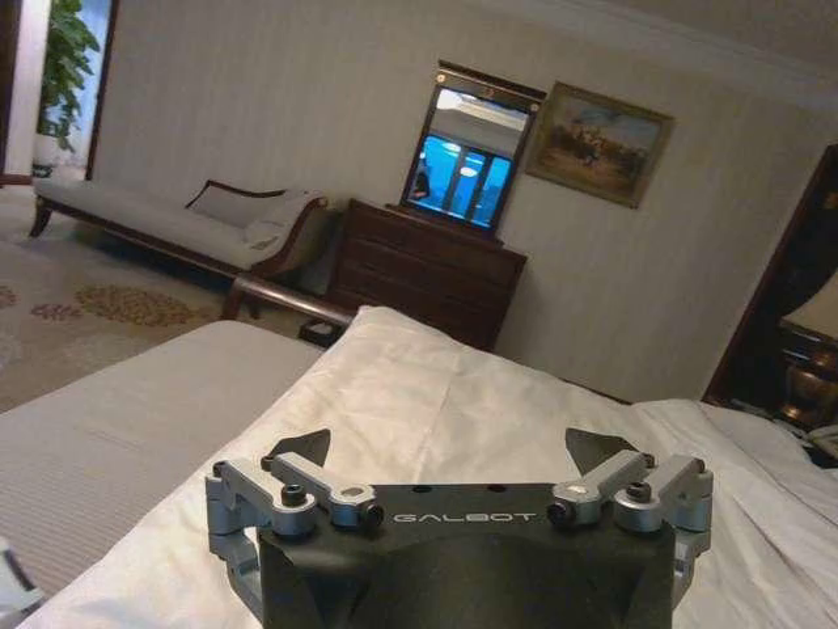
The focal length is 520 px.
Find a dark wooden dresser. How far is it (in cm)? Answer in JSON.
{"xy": [406, 261], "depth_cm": 323.4}
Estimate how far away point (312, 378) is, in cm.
117.5
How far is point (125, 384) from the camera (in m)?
1.20
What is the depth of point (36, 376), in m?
1.88
